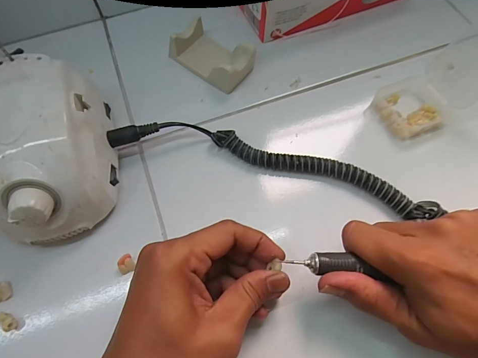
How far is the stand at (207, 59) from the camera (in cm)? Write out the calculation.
Endpoints: (172, 34), (245, 77)
Physical span ≈ 9.2 cm
Span in pixels = √((245 − 172)² + (77 − 34)²) = 85 px
Focal length ≈ 310 px
Depth = focal length × physical span / span in pixels = 310 × 9.2 / 85 = 33.6 cm
